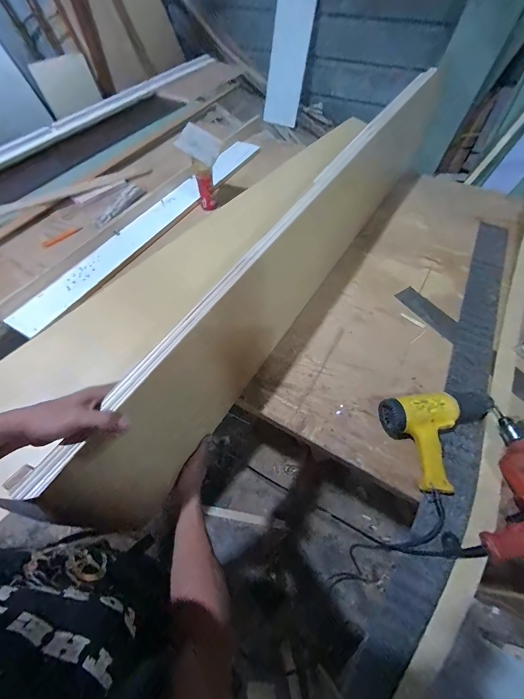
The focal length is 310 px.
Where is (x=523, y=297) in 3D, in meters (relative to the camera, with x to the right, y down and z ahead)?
(0.753, -0.149, 0.889)

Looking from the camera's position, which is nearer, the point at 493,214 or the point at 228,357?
the point at 228,357

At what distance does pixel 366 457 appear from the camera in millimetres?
650

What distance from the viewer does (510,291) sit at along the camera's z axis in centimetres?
90.3

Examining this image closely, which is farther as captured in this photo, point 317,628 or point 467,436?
point 317,628

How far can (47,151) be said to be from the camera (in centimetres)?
137.1

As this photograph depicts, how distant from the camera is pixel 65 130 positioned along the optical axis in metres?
1.443

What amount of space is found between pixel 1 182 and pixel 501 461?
1920mm

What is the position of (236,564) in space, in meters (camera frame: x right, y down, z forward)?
(-0.105, 0.880, 1.263)

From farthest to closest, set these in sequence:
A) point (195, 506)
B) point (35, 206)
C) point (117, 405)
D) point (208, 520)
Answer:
point (208, 520), point (35, 206), point (195, 506), point (117, 405)

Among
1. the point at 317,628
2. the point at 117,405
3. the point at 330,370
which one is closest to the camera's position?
the point at 117,405

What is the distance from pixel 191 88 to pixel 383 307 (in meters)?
1.822

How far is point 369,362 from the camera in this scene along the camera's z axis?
787mm

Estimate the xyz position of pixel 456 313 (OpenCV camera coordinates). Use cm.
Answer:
(53.9, -10.0, 85.8)

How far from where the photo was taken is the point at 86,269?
0.961m

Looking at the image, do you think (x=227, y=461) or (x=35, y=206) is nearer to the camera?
(x=35, y=206)

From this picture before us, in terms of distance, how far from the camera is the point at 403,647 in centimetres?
56.9

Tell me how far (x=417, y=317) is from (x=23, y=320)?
43.02 inches

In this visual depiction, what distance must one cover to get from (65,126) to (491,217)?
1847 millimetres

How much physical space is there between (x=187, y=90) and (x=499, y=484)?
230.1 cm

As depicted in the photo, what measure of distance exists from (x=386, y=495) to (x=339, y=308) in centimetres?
86.6

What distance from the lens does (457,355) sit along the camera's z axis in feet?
2.561

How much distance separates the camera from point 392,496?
1.238m
